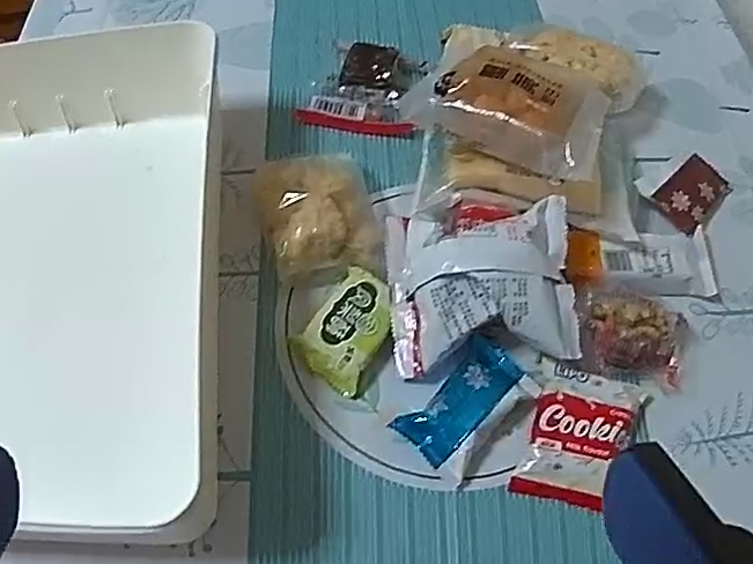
Not the length, the width: how wide is the green packet @ (347, 328)? Answer in a sentence.
The green packet @ (347, 328) measures 4.1 cm across.
Next: overall length of the green packet @ (347, 328). Answer in a sentence.
The span of the green packet @ (347, 328) along its longest direction is 6.1 cm.
Depth to the green packet @ (347, 328), please. Answer in a sentence.
The distance between the lens and the green packet @ (347, 328) is 39.7 cm.
